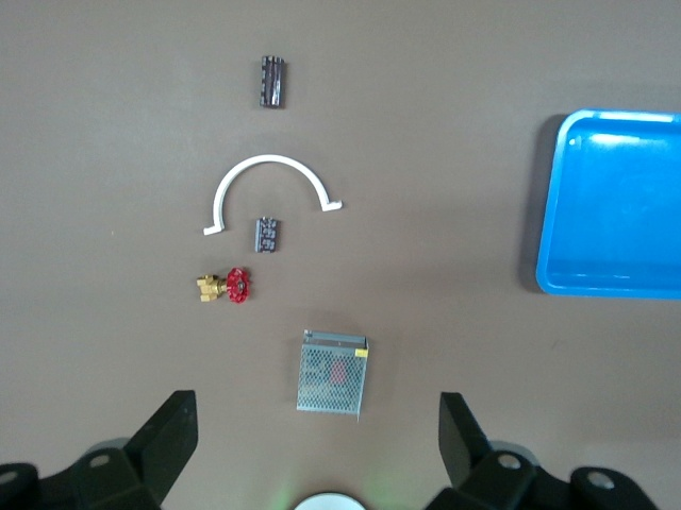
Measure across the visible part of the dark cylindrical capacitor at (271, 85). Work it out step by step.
True span ≈ 6.5 cm
Edge pixels: (271, 107), (272, 55)
Apparent span = √((272 − 271)² + (107 − 55)²) = 52 px
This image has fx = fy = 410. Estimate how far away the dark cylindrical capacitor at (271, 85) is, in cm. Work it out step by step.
Distance = focal length × true span / apparent span = 410 × 6.5 / 52 = 51.2 cm
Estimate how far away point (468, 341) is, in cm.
65.4
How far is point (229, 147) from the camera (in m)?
0.580
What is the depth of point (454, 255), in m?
0.622
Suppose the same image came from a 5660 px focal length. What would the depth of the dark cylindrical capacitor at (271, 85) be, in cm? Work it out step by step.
Distance = focal length × true span / apparent span = 5660 × 6.5 / 52 = 707.5 cm
